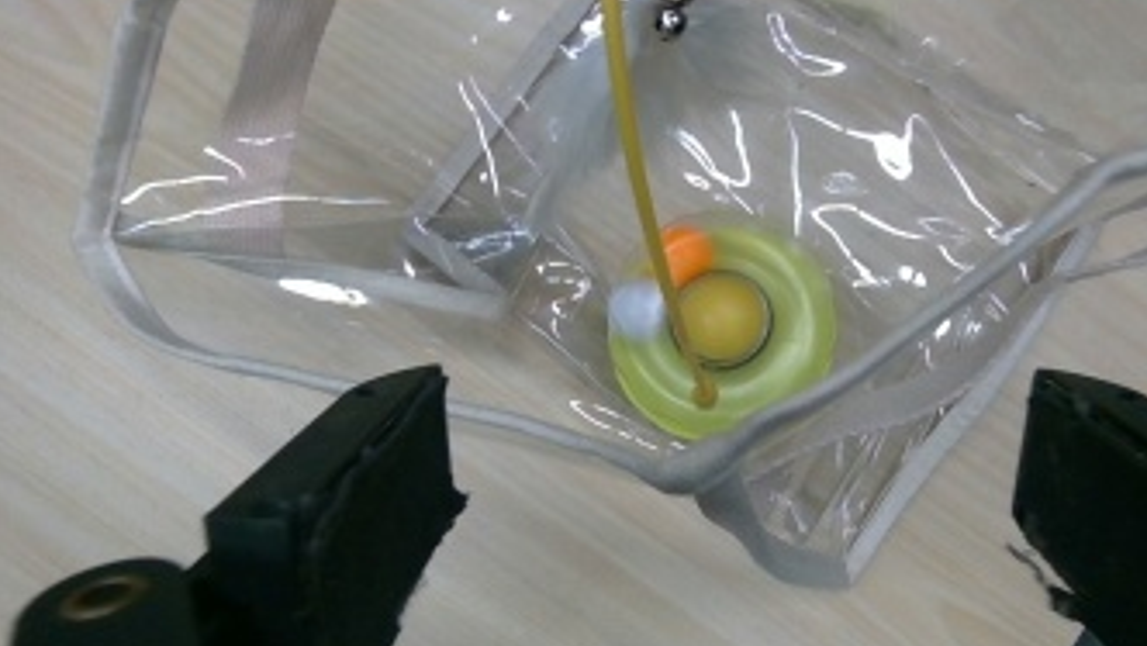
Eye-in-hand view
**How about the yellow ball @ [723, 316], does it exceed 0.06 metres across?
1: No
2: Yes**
1: No

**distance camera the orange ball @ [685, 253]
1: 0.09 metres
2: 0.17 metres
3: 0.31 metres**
3: 0.31 metres

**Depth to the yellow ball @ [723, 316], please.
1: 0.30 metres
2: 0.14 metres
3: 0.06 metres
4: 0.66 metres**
1: 0.30 metres

